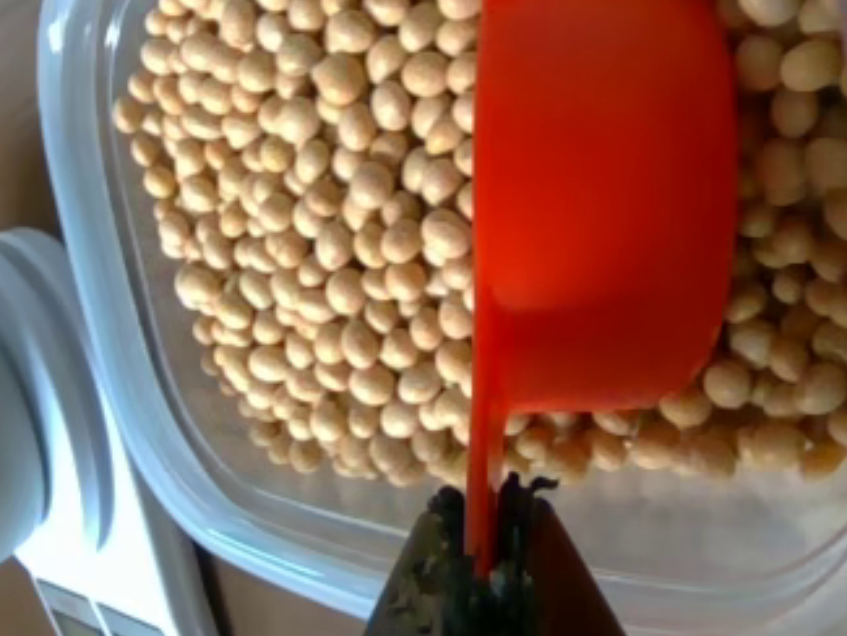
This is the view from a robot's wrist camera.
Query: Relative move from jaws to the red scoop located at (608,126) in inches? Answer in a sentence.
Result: Seen from the gripper's frame, the fingertips reach the red scoop located at (608,126) by moving 0.7 inches to the right, 1.8 inches up and 1.0 inches forward.
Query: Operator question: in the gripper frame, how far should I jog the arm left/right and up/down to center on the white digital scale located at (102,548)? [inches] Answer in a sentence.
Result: To line the gripper up with the white digital scale located at (102,548) in its own frame, it should move 5.8 inches to the left and 6.8 inches down.
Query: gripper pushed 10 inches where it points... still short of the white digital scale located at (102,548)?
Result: No
